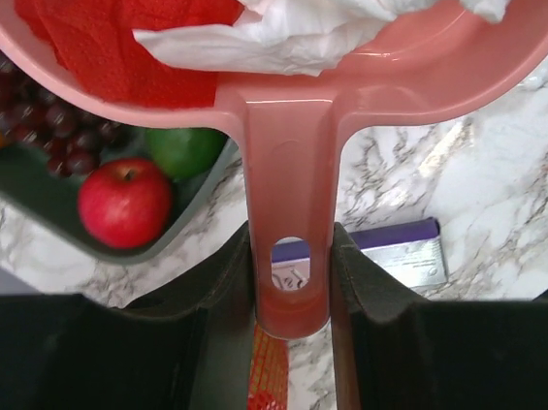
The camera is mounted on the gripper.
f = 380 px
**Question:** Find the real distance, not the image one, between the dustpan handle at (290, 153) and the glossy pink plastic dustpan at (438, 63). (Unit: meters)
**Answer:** 0.052

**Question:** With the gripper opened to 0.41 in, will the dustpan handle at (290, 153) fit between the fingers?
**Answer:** No.

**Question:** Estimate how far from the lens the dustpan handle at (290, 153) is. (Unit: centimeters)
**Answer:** 10.3

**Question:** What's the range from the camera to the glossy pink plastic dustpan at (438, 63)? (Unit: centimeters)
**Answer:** 11.1

